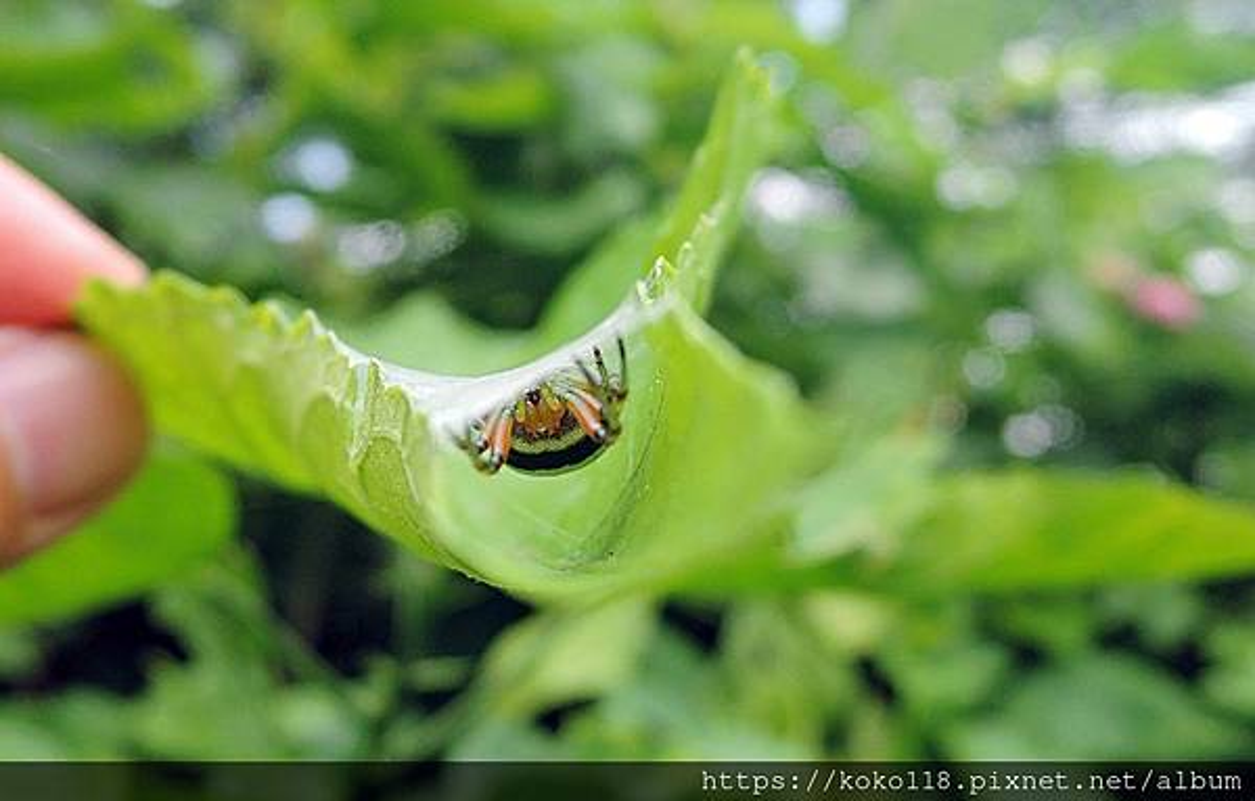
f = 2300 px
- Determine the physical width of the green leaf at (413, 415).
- ~4.9cm
